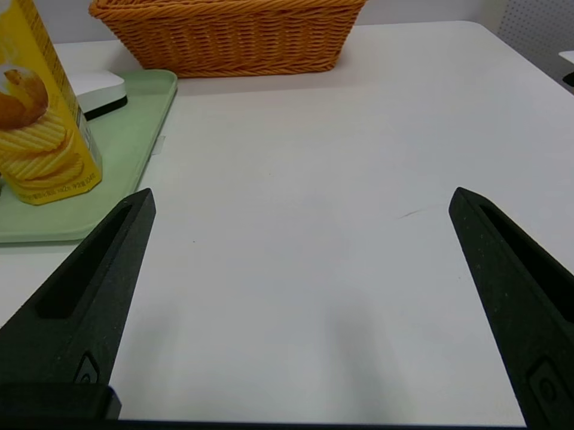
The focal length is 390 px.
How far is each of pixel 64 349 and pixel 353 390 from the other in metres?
0.141

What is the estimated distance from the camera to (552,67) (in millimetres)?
1437

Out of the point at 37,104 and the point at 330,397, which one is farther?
the point at 37,104

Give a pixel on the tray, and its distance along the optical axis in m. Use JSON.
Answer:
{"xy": [121, 156], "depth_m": 0.332}

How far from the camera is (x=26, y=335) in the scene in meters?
0.070

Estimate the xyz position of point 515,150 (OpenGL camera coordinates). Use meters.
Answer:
(0.186, 0.052, -0.327)

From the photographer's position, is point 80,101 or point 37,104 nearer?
point 37,104

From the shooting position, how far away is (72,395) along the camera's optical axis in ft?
0.194

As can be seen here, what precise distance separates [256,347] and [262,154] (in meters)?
0.181

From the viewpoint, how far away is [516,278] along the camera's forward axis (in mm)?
93

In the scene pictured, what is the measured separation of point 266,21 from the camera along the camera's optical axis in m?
0.390

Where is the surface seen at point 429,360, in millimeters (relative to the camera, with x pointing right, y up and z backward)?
(67, -69, -187)

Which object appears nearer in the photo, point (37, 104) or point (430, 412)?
point (430, 412)

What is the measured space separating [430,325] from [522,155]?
196 millimetres

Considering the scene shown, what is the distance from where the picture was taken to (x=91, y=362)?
0.079 m

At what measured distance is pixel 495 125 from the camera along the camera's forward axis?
359 mm

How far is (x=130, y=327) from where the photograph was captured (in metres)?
0.204

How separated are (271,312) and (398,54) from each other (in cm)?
41.0
